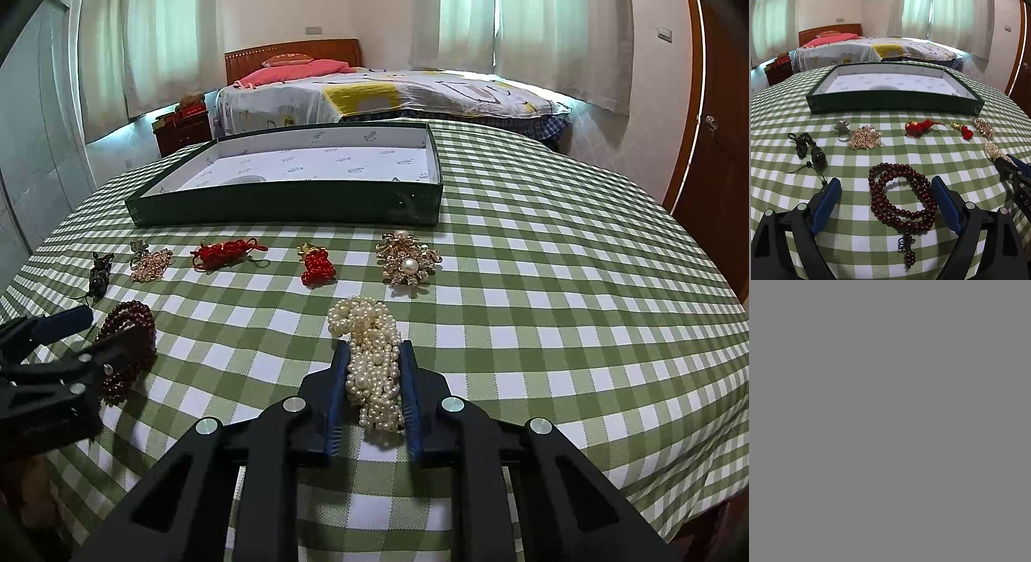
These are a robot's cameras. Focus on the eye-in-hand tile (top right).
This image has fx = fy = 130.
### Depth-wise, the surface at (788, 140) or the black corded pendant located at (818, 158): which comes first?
black corded pendant located at (818, 158)

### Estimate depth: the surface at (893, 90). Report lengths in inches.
7.4

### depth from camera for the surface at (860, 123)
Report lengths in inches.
7.3

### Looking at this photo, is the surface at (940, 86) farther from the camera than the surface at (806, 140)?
Yes

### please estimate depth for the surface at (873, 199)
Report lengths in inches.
4.2

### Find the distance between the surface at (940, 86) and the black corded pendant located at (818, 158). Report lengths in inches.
13.1

